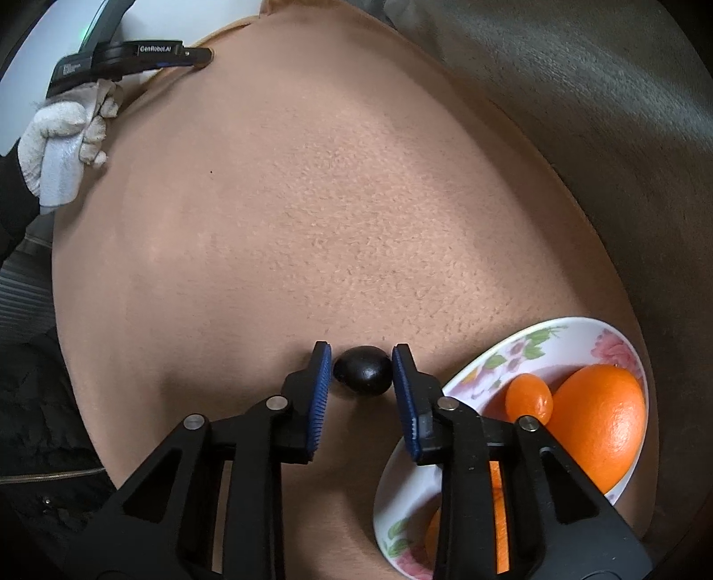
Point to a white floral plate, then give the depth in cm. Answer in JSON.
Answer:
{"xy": [513, 353], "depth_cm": 10.4}

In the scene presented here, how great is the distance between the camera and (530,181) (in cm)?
14.1

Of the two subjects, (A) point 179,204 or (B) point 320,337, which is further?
(A) point 179,204

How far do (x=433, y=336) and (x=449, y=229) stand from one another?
58mm

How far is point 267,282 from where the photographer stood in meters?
0.146

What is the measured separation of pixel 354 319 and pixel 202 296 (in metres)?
0.094

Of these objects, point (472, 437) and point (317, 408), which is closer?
point (472, 437)

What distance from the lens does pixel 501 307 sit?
0.435 feet

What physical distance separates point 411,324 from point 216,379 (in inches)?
4.53

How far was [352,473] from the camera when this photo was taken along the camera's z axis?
12.3cm

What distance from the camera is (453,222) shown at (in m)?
0.143

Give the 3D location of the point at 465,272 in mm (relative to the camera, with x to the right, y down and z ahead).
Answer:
(57, -5, 138)

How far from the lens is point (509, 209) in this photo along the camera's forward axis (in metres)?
0.141

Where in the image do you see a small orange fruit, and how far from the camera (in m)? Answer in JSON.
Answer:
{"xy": [528, 397], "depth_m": 0.096}

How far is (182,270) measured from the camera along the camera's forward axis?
15.2 centimetres

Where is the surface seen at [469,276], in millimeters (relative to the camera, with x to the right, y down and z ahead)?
(59, -3, 137)

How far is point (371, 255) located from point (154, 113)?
0.279m

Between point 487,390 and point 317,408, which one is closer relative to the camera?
point 317,408

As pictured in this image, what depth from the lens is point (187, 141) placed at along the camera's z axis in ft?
0.567
